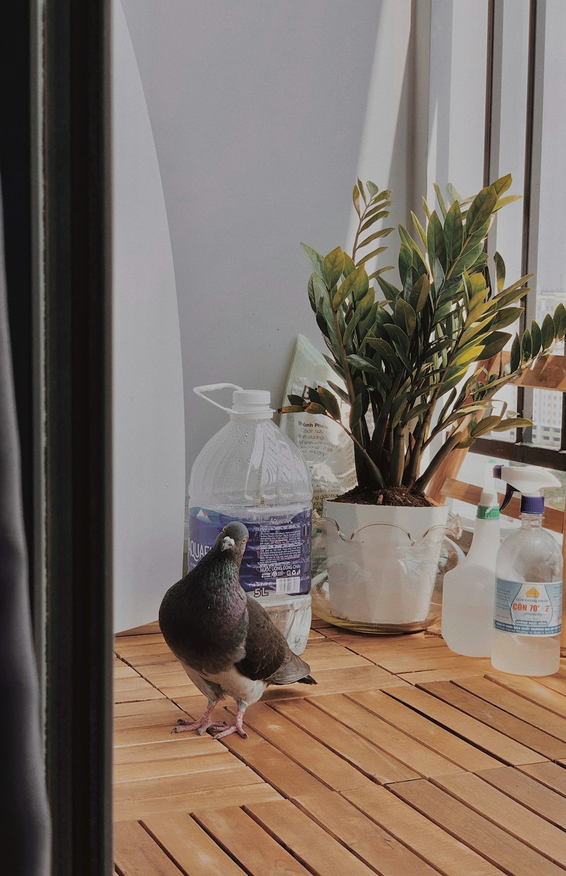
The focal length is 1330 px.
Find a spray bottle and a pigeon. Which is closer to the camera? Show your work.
Spray bottle: pixel (474, 582), depth: about 172.8 cm
Pigeon: pixel (226, 636), depth: about 146.4 cm
Comparison: 146.4 < 172.8
Closer: pigeon
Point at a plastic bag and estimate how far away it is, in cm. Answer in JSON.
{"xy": [319, 427], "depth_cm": 197.2}
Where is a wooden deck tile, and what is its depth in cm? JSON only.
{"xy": [193, 802], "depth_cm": 135.2}
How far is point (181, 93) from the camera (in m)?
1.94
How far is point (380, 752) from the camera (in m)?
1.46
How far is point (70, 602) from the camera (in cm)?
87.5
